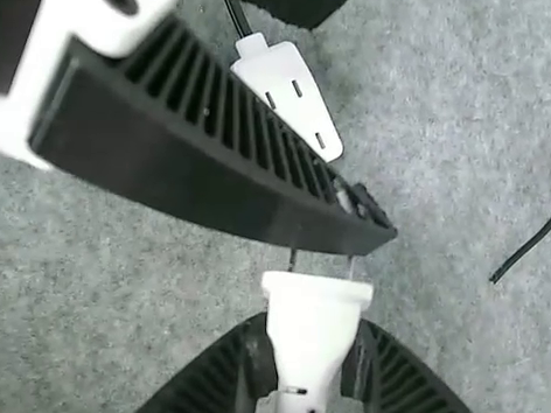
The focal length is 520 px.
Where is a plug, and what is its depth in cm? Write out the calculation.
Pixel: (274, 70)
Opposite edges: (243, 38), (338, 133)
Size in pixels = √((338 − 243)² + (133 − 38)²) = 134 px
Actual size ≈ 5.2 cm
Depth = focal length × actual size ÷ size in pixels = 520 × 5.2 ÷ 134 = 20.2 cm
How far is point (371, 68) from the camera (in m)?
0.239
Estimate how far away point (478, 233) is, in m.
0.273
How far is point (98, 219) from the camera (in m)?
0.205
